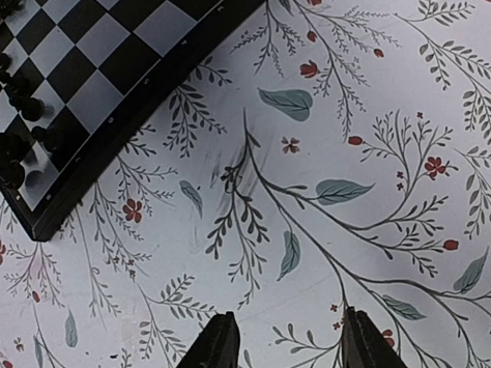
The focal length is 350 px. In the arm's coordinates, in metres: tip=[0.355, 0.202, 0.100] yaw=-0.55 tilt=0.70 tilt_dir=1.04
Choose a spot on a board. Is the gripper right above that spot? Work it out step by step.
Board: pixel (106, 35)
Spot straight below the gripper: (291, 285)
Offset right in the image ≈ -0.118 m
Offset up in the image ≈ 0.155 m
Image right, in the arm's axes = (cos(yaw), sin(yaw)) = (cos(-0.55), sin(-0.55)) = (0.853, -0.523)
Image up, in the arm's axes = (-sin(yaw), cos(yaw)) = (0.523, 0.853)
Move = offset right × image right + offset up × image up = -0.118 × (0.853, -0.523) + 0.155 × (0.523, 0.853) = (-0.020, 0.194) m
Goal = tip + move = (0.355, 0.202) + (-0.020, 0.194) = (0.335, 0.396) m
Distance to move = √((-0.020)² + 0.194²) = 0.195 m
Lined up (within 0.02 m)? 0.195 ≥ 0.02, so no
